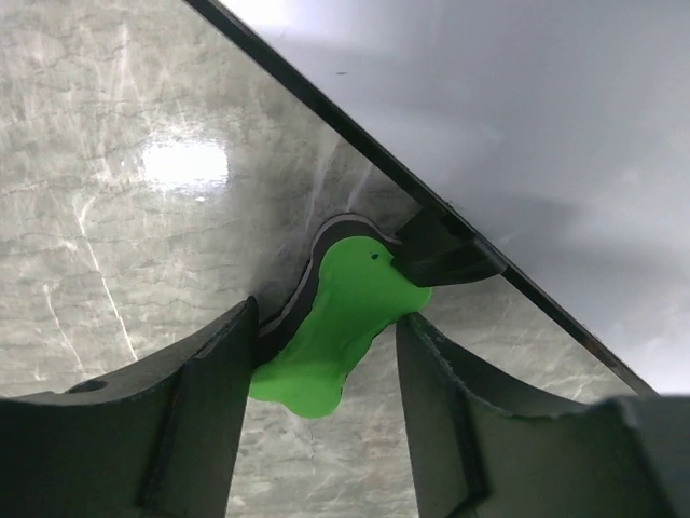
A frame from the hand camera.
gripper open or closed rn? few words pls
Partly open, jaws apart
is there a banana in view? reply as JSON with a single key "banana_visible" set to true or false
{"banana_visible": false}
Report the depth value at the eraser at (343, 318). Use a full sentence.
From where the picture was taken, the eraser at (343, 318) is about 0.130 meters away.
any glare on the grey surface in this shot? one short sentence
Yes, there's a bright light reflection on the grey surface at the upper left.
